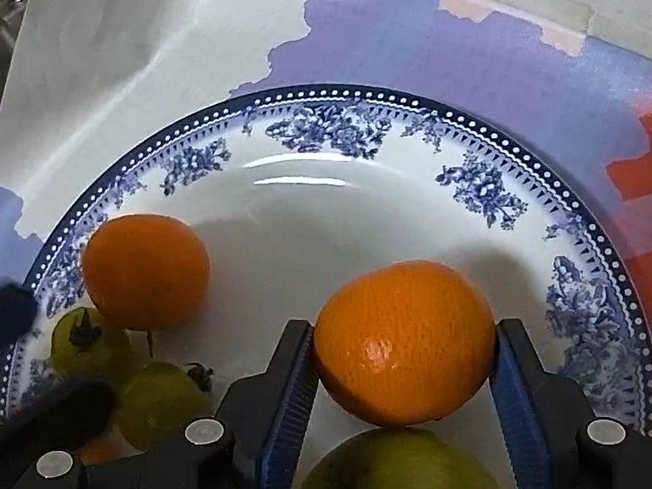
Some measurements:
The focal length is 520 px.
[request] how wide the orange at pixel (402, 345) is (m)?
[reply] Around 0.039m.
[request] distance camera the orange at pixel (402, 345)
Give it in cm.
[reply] Around 9.9cm.
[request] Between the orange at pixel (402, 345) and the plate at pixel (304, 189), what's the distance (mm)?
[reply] Around 86mm.
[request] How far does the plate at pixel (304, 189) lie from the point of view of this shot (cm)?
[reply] Around 17.3cm.
